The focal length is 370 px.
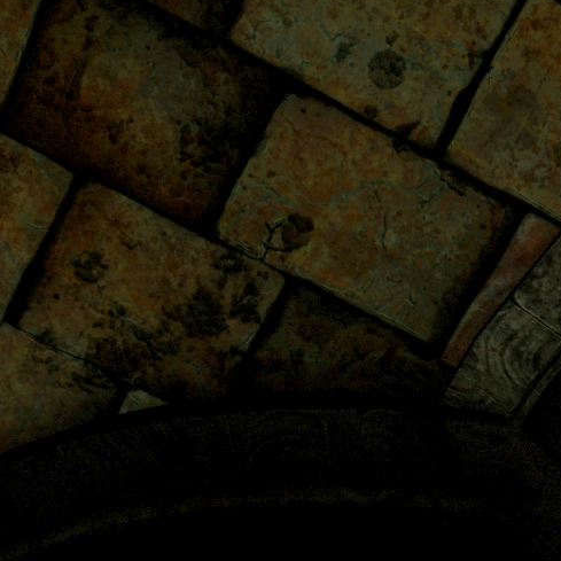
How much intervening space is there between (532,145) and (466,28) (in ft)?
1.64

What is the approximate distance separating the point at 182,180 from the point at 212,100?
32 centimetres

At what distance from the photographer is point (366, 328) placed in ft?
4.80

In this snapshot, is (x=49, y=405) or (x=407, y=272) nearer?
(x=407, y=272)

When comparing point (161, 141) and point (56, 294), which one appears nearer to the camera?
point (161, 141)

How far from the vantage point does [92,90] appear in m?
1.32

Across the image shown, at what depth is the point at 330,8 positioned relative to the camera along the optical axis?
1.25m

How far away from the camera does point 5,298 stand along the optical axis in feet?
4.82

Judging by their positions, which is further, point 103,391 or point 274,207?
point 103,391

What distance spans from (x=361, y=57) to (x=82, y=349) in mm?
1545

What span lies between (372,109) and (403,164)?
0.24m

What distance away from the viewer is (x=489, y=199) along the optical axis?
4.46 feet

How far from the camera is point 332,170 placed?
135cm

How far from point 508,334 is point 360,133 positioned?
0.97m

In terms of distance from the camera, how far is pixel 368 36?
1.26 m

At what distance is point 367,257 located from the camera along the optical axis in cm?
141

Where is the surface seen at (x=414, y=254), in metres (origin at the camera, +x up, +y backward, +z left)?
(0.11, -1.40, -0.52)

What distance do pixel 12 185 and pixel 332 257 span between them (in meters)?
1.24

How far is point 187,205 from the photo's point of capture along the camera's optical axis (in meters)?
1.39

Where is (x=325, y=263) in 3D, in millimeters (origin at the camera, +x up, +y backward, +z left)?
(71, -1419, -174)

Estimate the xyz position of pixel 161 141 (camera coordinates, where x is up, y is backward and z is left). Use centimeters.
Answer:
(52, -135, 45)
